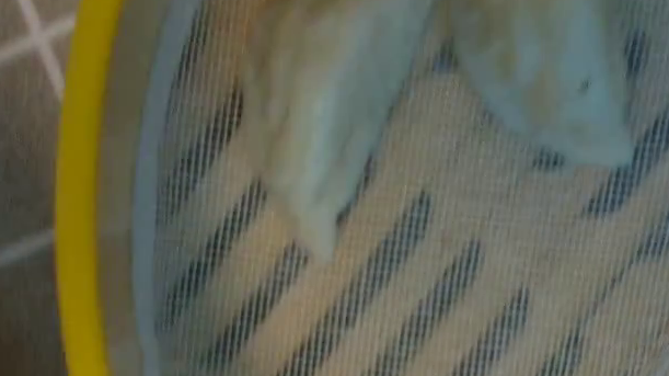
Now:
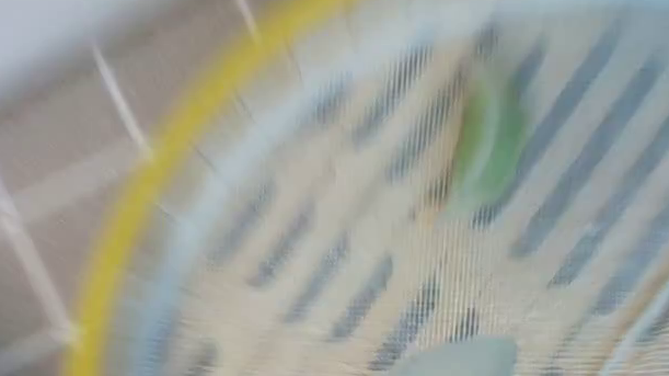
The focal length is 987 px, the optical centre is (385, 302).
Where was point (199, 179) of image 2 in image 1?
out of view
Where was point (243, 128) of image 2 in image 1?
out of view
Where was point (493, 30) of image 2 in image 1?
out of view
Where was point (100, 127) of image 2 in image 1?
out of view
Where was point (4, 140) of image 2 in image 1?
out of view
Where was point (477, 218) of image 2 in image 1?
out of view
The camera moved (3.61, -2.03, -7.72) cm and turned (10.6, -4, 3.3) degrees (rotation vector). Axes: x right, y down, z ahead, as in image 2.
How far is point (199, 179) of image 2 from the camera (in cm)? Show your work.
Same point in image 1: out of view, so can't triangulate
Depth by eye: about 27.0 cm
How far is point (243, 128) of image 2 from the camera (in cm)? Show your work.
Same point in image 1: out of view, so can't triangulate
Depth by eye: about 26.6 cm
